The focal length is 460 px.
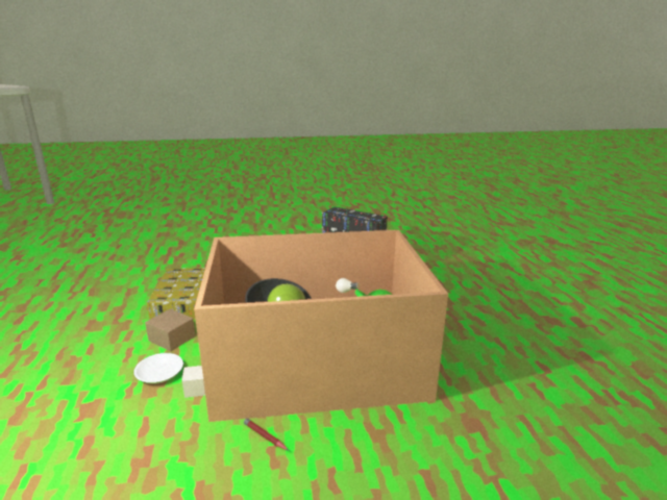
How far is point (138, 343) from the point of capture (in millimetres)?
988

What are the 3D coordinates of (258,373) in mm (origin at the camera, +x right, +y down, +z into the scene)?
(-122, 203, 752)

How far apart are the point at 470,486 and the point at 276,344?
0.355 m

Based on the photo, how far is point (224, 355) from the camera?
730mm

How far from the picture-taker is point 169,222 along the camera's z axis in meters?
1.707

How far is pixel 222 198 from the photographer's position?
2000 mm

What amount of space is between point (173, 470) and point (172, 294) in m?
0.484

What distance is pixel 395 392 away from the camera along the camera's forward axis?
0.807m

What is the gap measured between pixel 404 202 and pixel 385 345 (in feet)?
4.172

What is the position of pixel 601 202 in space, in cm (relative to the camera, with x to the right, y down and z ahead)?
(116.5, -20.6, 198.7)

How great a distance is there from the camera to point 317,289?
103.6 cm

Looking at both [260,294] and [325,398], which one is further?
[260,294]

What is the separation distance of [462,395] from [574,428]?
18.7 centimetres

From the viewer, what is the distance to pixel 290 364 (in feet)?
2.471

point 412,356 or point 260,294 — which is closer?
point 412,356

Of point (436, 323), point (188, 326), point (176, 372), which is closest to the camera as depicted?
point (436, 323)

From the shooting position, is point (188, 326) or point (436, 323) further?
point (188, 326)

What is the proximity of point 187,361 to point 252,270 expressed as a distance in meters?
0.230

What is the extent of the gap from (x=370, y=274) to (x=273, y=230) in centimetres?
67.5

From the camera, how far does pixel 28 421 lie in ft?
2.542

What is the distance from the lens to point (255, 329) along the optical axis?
0.719 m

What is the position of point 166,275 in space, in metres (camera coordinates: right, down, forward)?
(-0.432, 0.066, 1.182)

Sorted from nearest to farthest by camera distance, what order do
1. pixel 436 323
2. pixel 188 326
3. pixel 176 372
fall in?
pixel 436 323
pixel 176 372
pixel 188 326
